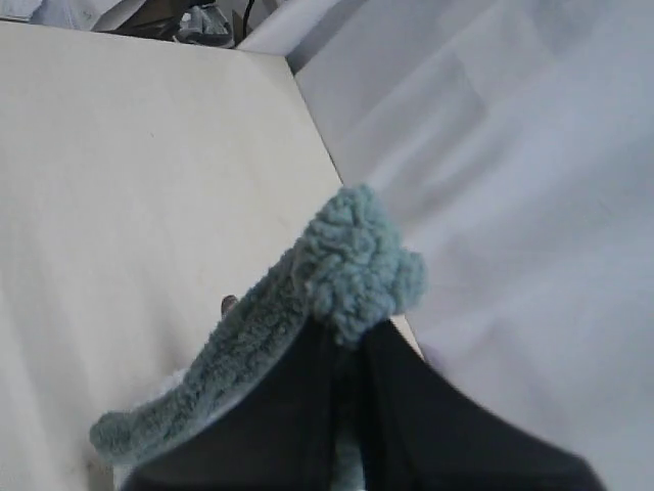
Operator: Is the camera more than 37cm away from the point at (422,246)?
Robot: yes
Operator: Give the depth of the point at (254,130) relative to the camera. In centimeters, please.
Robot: 61.2cm
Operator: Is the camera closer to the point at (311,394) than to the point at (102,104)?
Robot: yes
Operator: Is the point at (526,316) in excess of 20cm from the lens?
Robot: yes
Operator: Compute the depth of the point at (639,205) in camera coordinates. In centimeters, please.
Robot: 43.0cm
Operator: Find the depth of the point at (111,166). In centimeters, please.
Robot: 47.3cm
